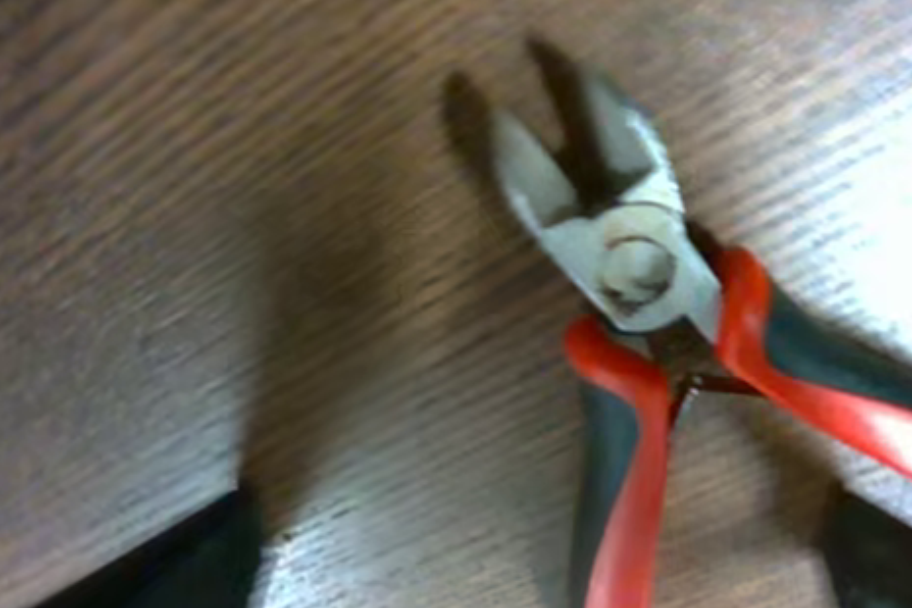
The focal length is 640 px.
Robot: what's my move to the red pliers in my own frame, on all axes? A rough figure will do. Don't use digits. right by one centimetre, then up by five centimetres, then back by one centimetre
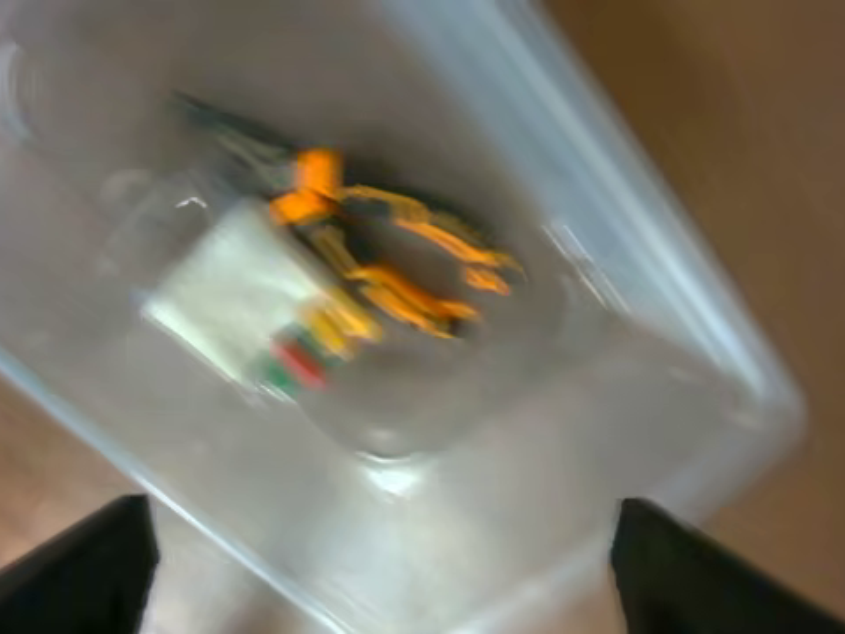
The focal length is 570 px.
Robot: what's my move to the container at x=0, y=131 in my own frame, on all axes? A rough figure will do. Don't use digits. left by seventeen centimetres, then up by four centimetres, then forward by eighteen centimetres
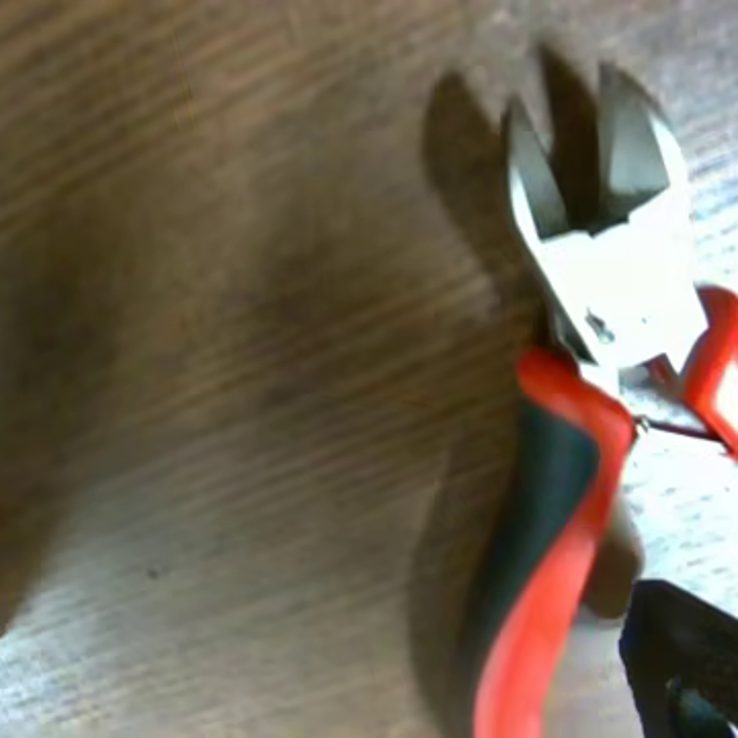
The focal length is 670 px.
Robot: what's my move to the red pliers in my own frame, on all axes? A rough figure will do. Don't use digits. right by four centimetres, then up by five centimetres, then back by one centimetre
